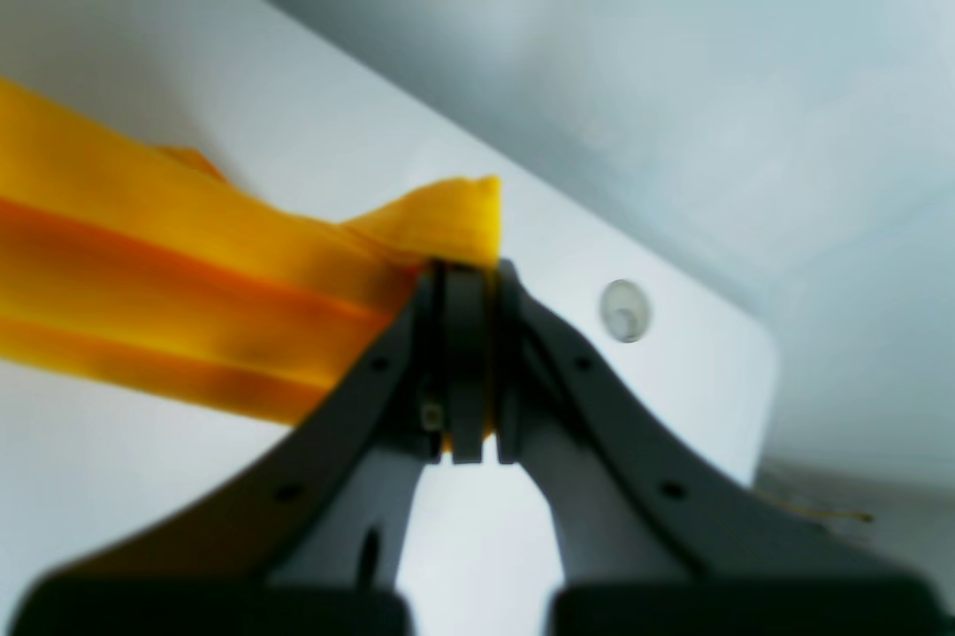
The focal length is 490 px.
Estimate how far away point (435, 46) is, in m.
0.473
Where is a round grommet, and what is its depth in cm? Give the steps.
Location: (625, 311)
Edge pixels: (615, 280), (635, 341)
Apparent size = sqrt((635 - 615)**2 + (341 - 280)**2) = 64 px
Actual size ~ 7.2 cm
Depth = focal length * actual size / apparent size = 490 * 7.2 / 64 = 55.1 cm
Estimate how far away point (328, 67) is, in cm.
45.9
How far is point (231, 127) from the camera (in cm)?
41.7
